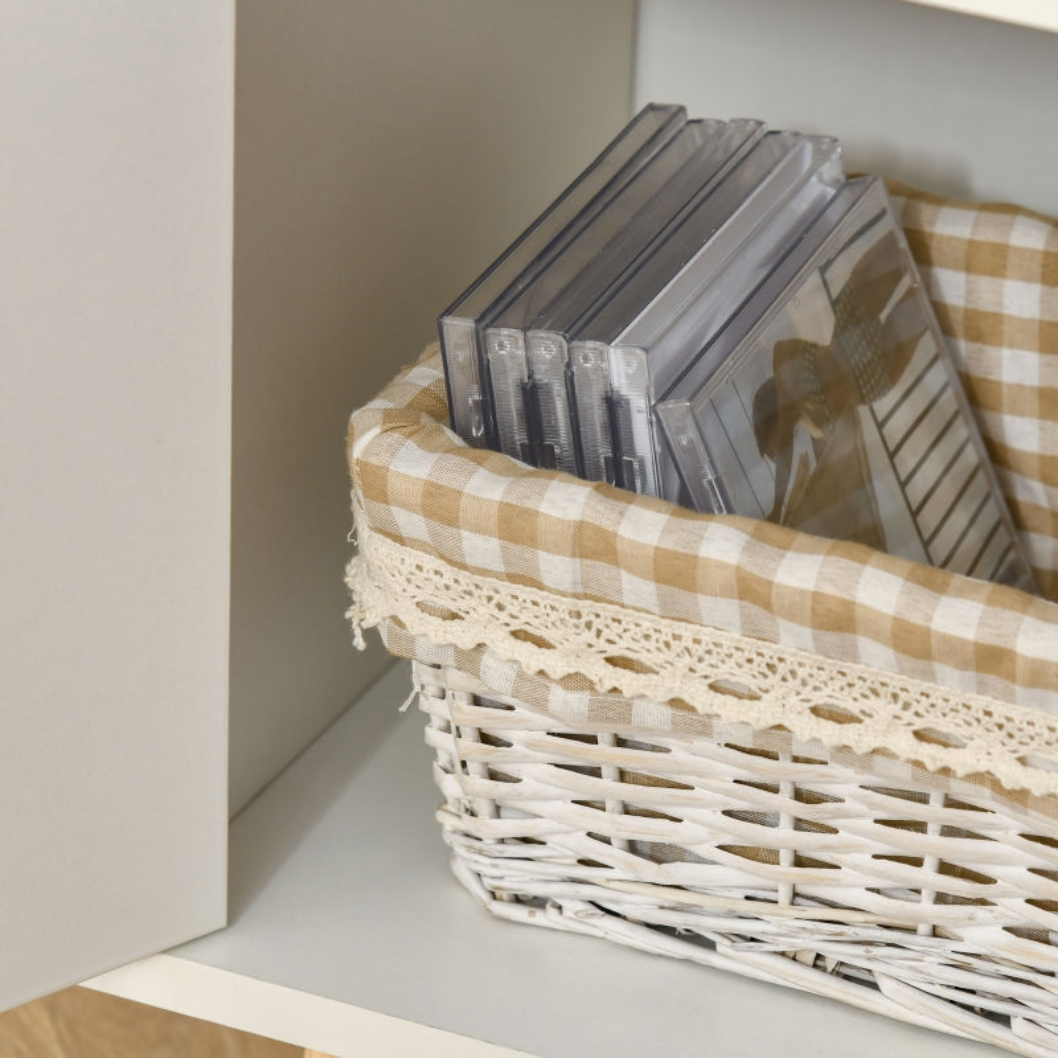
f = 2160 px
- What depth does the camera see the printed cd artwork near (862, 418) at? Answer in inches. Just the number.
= 24.7
